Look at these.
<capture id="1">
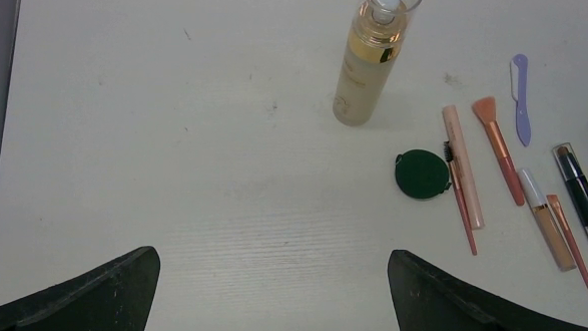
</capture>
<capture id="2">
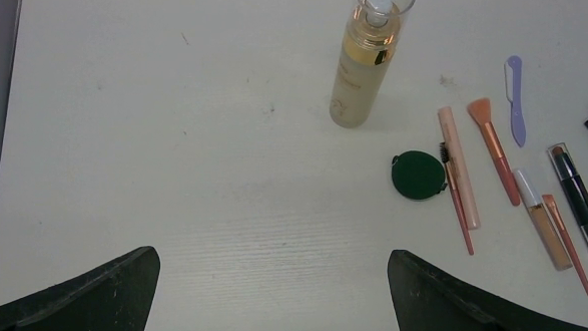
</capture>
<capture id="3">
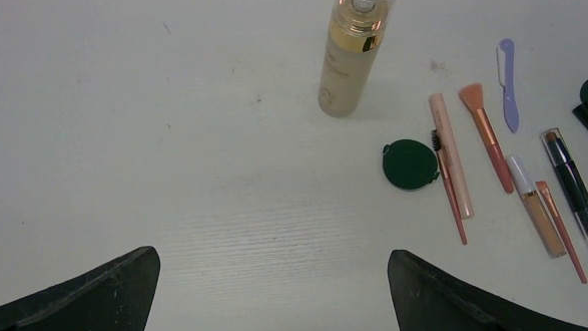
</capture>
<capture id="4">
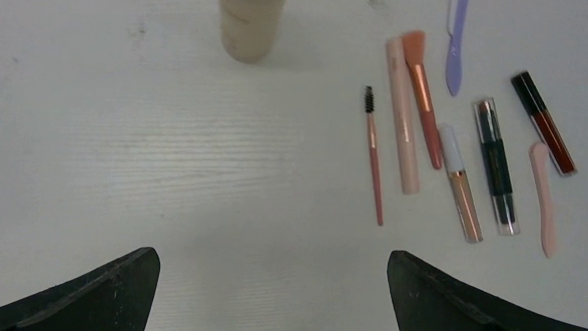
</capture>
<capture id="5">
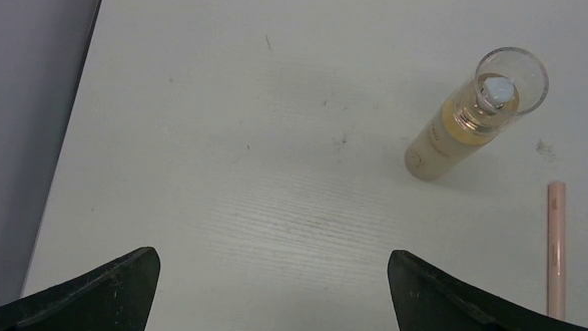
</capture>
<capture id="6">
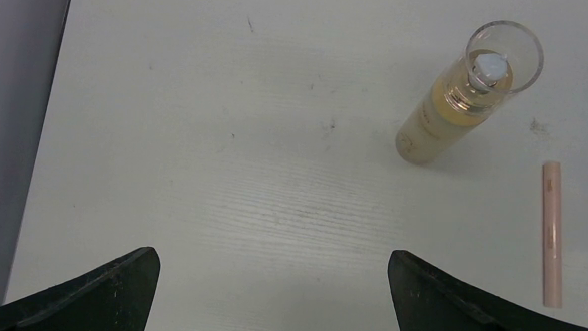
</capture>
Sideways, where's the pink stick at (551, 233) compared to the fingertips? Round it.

0.24 m to the right

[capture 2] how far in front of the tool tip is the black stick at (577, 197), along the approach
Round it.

0.17 m

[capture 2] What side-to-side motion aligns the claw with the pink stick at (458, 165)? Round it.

0.18 m to the right

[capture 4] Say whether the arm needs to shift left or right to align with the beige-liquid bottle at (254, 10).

left

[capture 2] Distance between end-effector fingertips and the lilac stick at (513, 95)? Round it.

0.39 m

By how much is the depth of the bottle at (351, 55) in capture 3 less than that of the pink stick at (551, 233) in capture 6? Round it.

0.05 m

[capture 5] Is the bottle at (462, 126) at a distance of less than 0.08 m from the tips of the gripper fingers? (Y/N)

N

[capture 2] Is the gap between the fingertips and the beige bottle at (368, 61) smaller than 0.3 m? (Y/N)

Y

